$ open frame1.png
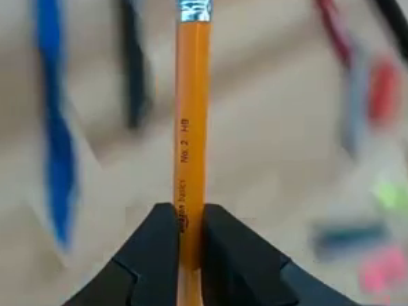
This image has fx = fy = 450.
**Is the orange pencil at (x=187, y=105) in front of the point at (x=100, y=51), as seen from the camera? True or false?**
True

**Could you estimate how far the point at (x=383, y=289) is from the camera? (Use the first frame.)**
42.7 cm

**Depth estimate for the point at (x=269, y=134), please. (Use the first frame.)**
29.9 cm

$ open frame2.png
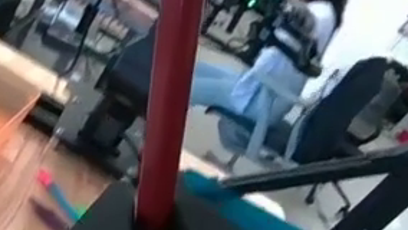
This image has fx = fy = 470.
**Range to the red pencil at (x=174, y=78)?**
8.4 cm

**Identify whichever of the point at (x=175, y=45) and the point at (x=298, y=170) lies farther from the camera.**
The point at (x=298, y=170)

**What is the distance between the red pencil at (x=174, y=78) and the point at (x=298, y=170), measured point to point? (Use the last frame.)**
56.7 cm

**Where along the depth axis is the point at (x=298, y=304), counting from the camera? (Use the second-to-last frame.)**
6.3 cm

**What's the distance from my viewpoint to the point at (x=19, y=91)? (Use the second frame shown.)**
55.2 cm

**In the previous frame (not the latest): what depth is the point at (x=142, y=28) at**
22.8 cm

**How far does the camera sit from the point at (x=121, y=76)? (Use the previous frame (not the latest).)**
22.7 cm

